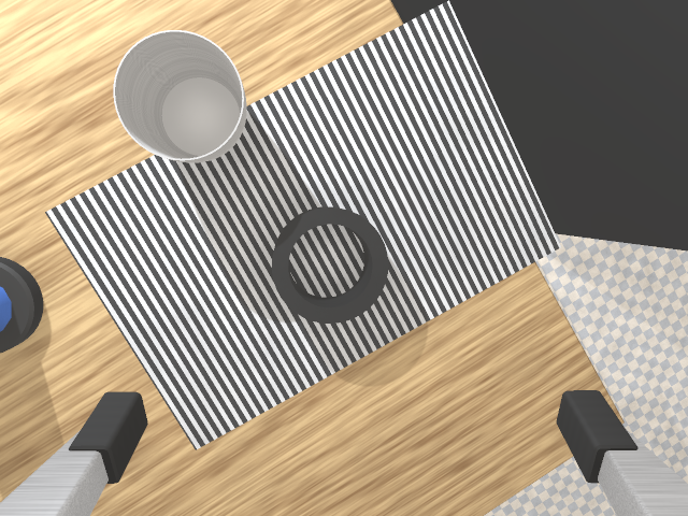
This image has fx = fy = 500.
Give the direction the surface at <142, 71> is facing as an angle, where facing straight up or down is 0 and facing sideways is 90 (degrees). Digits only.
86

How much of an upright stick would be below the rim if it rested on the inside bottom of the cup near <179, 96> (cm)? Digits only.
9.5

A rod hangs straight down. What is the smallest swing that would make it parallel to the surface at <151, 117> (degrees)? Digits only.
10

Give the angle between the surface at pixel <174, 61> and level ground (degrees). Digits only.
83

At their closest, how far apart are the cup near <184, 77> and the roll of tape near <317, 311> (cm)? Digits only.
8.1

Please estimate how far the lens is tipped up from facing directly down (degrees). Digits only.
9

